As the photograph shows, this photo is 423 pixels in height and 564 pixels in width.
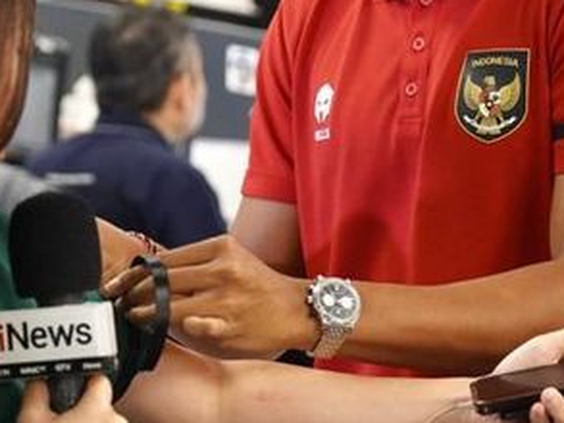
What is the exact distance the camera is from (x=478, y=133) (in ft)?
6.23

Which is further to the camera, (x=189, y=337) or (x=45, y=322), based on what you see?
(x=189, y=337)

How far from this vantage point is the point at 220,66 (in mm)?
5206

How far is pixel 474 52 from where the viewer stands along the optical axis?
1912mm

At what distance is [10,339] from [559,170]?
1.87ft

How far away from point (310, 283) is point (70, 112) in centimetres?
367

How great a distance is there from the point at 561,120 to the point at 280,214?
361 mm

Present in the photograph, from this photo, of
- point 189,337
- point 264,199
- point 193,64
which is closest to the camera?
point 189,337

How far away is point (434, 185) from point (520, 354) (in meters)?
0.20

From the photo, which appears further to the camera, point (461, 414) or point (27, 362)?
point (461, 414)

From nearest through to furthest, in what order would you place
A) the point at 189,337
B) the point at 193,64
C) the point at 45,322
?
the point at 45,322, the point at 189,337, the point at 193,64

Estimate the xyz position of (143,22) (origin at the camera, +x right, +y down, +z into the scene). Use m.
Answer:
(-0.29, -0.40, 4.51)

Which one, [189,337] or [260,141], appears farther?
[260,141]

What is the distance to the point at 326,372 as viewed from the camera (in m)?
1.91

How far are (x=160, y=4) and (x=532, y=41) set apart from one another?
123 inches

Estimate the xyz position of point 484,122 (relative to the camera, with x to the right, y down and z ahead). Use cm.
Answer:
(18, -8, 190)

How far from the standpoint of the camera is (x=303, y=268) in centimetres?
213

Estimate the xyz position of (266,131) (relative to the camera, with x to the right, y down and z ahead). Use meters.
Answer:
(-0.02, -0.08, 2.12)

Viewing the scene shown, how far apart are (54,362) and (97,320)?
0.04 m

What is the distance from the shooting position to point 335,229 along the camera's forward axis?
2.00 meters

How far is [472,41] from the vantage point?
1.92 m

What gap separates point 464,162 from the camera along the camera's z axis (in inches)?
74.8

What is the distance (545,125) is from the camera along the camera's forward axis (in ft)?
6.18
